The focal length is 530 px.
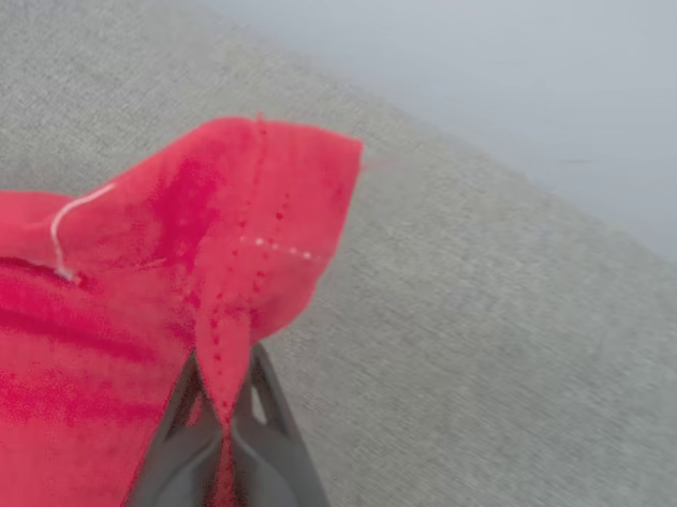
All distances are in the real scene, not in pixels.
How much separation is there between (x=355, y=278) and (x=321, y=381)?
0.044m

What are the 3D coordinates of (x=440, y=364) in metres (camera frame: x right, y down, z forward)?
(0.038, 0.043, 0.216)

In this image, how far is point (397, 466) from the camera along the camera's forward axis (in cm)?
19.8

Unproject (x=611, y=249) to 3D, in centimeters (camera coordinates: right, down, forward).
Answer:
(11.3, -0.2, 25.5)

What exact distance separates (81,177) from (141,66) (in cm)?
6.3

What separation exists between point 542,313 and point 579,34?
179 mm

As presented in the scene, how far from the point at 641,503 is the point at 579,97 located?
0.780 feet

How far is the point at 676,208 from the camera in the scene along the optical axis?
0.388 metres

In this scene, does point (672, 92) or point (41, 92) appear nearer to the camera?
point (41, 92)

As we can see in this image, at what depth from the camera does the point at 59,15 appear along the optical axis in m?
0.233

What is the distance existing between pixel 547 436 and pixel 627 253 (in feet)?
0.296

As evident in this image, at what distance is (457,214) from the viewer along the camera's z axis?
0.794 feet

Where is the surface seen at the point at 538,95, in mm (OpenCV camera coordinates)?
(122, -99, 369)

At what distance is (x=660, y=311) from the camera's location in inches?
9.88

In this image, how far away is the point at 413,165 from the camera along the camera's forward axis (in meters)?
0.245

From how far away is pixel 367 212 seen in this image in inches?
9.09

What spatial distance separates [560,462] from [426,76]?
260 millimetres

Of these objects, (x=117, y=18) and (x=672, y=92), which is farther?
(x=672, y=92)

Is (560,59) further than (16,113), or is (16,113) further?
(560,59)

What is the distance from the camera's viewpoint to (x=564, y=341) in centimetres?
23.4

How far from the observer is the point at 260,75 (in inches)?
9.62
